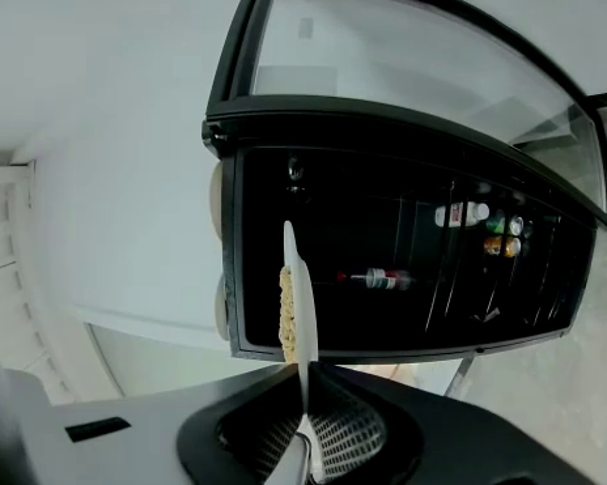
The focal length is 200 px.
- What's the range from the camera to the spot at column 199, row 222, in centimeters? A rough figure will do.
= 65
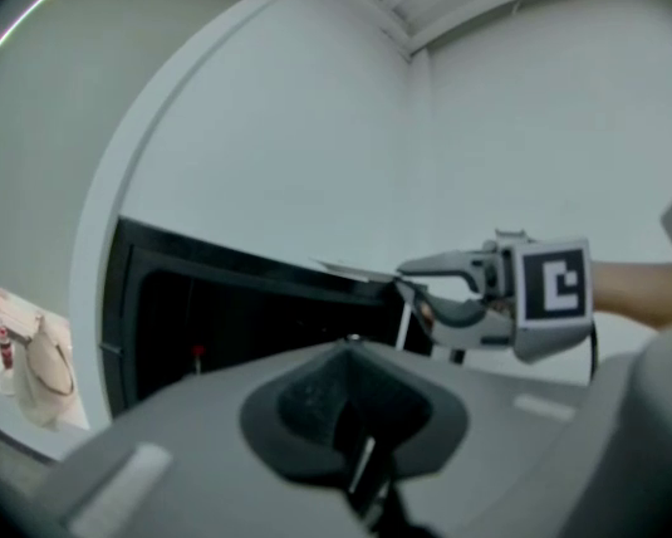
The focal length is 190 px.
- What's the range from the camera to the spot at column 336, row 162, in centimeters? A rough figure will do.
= 62
